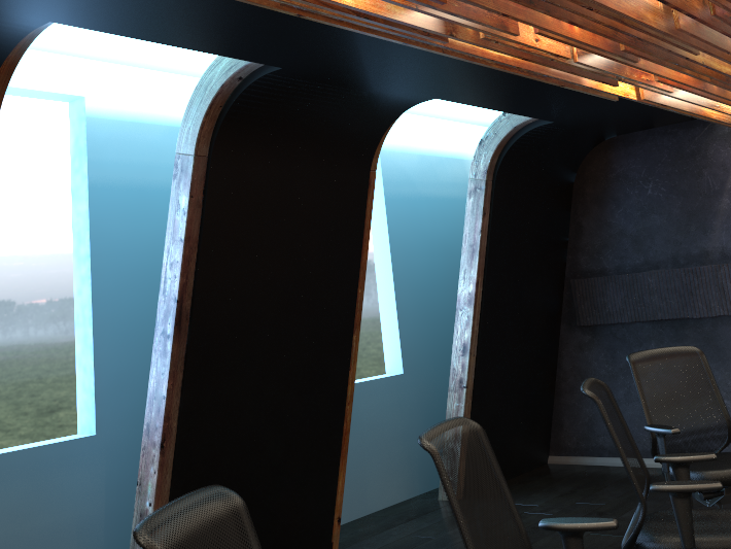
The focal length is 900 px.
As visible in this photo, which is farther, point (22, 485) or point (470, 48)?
point (22, 485)

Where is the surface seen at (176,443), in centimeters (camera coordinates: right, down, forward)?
(-112, 97, 560)

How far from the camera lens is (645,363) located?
606cm

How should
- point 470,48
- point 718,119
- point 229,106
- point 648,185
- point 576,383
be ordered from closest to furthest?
point 470,48 → point 229,106 → point 718,119 → point 648,185 → point 576,383

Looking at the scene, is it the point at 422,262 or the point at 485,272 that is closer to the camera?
the point at 485,272

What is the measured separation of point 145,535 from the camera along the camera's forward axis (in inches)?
90.6

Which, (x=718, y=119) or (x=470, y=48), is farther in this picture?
(x=718, y=119)

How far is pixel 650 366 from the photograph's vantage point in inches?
239

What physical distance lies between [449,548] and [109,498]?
234 cm

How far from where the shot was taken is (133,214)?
6378 millimetres

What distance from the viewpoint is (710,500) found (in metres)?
5.72

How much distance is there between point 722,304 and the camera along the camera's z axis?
832 cm

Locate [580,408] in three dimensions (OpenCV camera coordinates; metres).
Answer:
(2.08, 1.27, 9.26)

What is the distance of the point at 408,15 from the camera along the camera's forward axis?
13.1 ft

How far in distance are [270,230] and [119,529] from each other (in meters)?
2.12

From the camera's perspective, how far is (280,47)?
4.58 metres

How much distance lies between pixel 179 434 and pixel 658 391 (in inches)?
118

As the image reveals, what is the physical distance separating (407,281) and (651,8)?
4.69m

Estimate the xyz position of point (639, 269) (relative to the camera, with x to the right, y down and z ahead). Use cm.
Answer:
(260, -6, 879)

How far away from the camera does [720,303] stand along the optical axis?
832 centimetres

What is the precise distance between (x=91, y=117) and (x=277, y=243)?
160 cm

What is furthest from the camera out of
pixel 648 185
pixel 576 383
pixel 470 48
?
pixel 576 383

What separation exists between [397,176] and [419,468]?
8.78 ft
